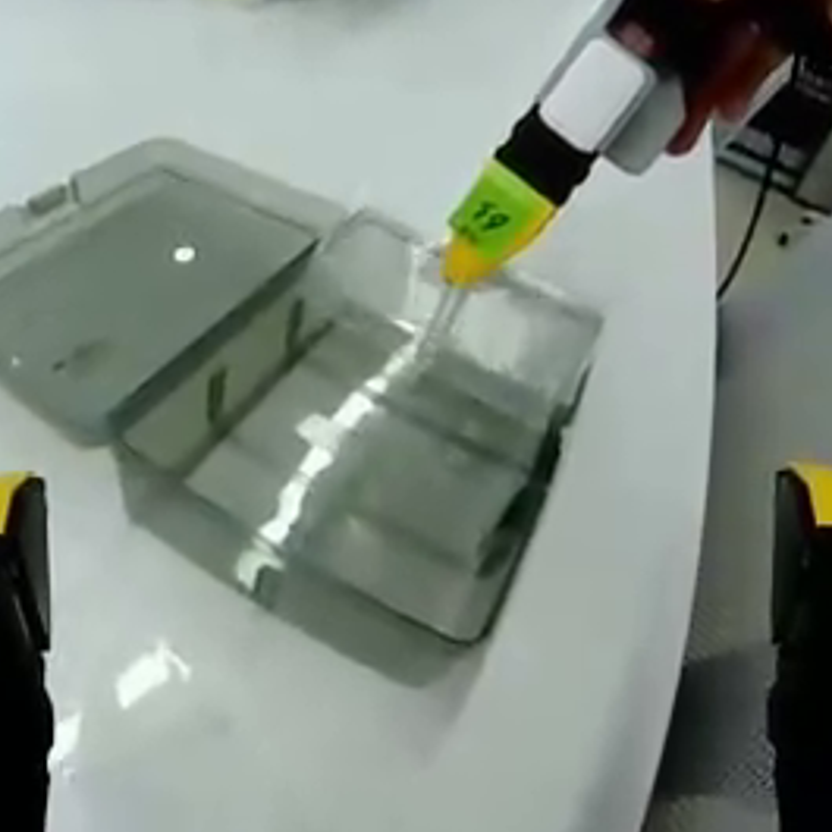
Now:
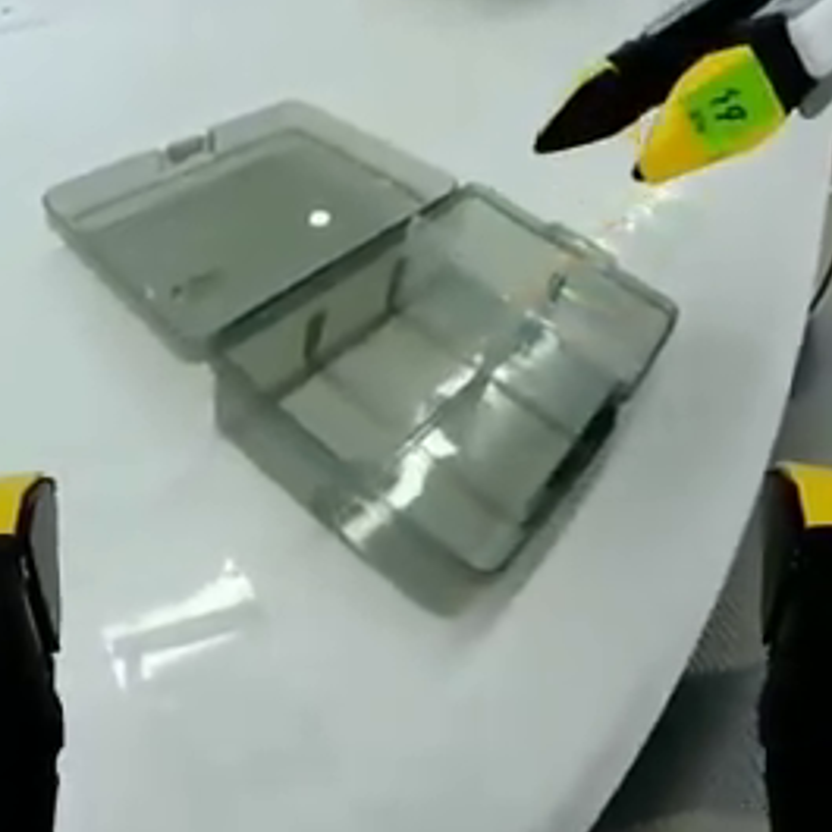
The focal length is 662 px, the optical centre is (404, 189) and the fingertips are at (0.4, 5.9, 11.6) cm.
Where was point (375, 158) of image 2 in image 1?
[250, 191]
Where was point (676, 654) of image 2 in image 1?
[667, 681]
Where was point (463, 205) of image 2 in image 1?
[355, 234]
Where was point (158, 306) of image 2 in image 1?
[40, 387]
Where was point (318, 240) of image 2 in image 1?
[199, 284]
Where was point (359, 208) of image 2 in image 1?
[244, 249]
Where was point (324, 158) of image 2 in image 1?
[197, 196]
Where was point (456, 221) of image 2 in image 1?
[351, 251]
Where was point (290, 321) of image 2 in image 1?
[190, 385]
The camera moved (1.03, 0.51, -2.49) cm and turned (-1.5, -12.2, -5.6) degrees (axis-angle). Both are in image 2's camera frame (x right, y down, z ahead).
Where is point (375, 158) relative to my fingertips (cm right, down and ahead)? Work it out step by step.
Match in image 1: (250, 191)
Lens distortion: too large to triangulate
Depth by eye ≈ 33.9 cm
Right of the camera = (x − centre x) × depth ÷ focal length = (375 − 404) × 33.9 ÷ 662 = -1.5 cm
Down from the camera = (y − centre y) × depth ÷ focal length = (158 − 189) × 33.9 ÷ 662 = -1.6 cm
From the fingertips = (right, down, depth) − fingertips = (-1.5, -1.6, 33.9) − (0.4, 5.9, 11.6) = (-1.9, -7.5, 22.3) cm
Between the fingers? no
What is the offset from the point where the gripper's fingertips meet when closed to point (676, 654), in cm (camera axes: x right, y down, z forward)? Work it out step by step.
Match in image 1: (667, 681)
Lens distortion: too large to triangulate
Depth by eye ≈ 17.5 cm
Right of the camera ≈ 9.5 cm
Down from the camera ≈ 16.3 cm
From the fingertips = (right, down, depth) − fingertips = (9.5, 16.3, 17.5) − (0.4, 5.9, 11.6) = (9.1, 10.4, 5.9) cm
Between the fingers? no
